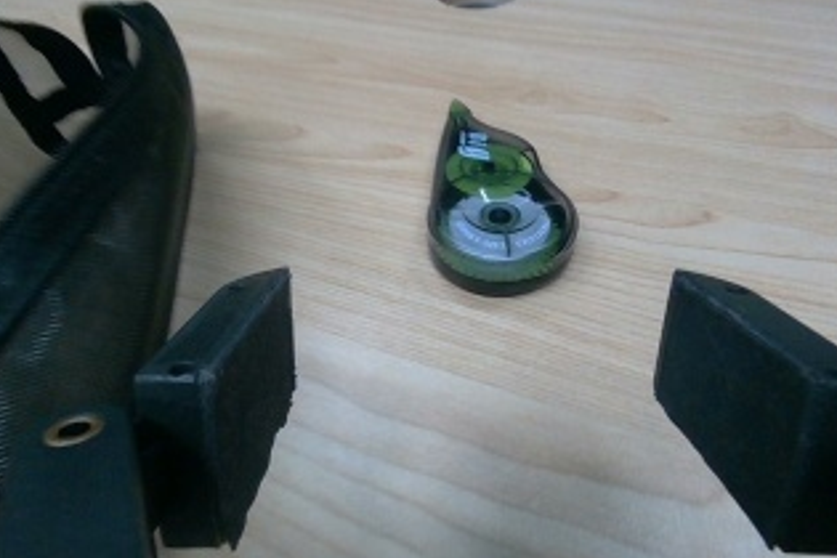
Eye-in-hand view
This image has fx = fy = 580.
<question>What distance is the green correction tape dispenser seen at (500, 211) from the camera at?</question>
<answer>19.0cm</answer>
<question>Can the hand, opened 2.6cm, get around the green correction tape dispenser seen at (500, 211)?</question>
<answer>nope</answer>
